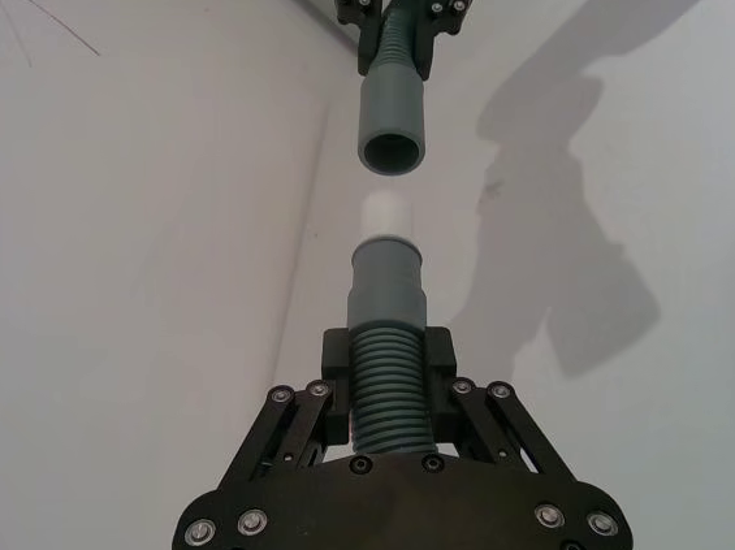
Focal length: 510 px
real distance the hollow cuff at 392,122 to the surface at 20,213 (centimeters)	40.5
the surface at 100,42–the surface at 290,139 distance (centimeters)	25.7
range the surface at 206,289 to the surface at 325,60 (centimeters)	48.7
